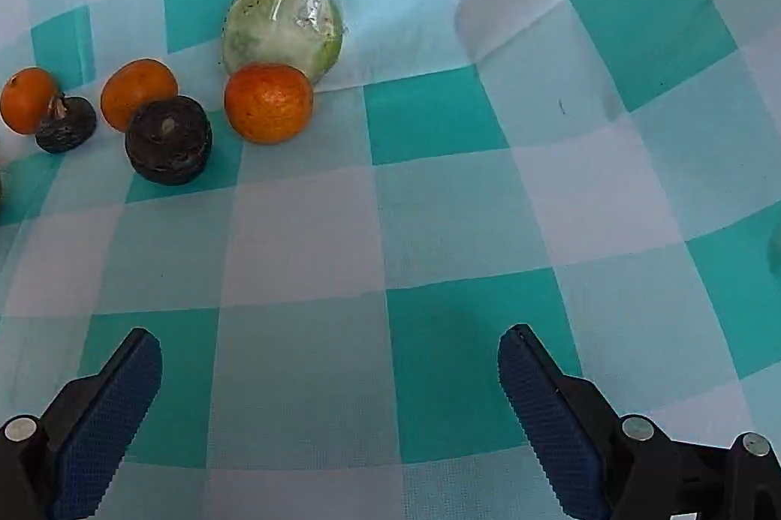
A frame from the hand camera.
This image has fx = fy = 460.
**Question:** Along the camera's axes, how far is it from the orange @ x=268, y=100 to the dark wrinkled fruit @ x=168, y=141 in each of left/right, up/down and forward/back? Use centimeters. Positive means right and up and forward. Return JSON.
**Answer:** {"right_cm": -4.5, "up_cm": -1.4, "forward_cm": 0.9}

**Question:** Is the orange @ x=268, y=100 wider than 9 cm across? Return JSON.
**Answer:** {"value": false}

